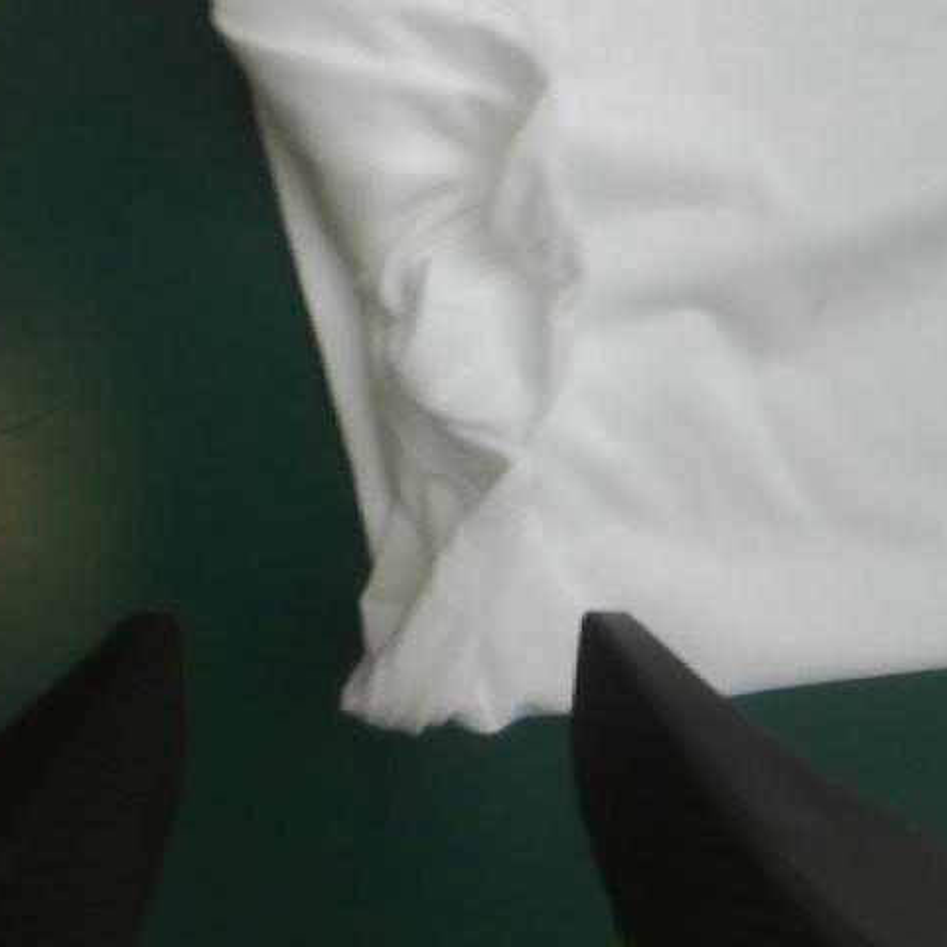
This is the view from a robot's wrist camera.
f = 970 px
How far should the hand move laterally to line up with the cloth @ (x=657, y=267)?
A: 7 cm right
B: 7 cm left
A: 7 cm right
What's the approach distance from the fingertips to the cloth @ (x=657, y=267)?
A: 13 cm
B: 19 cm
A: 13 cm
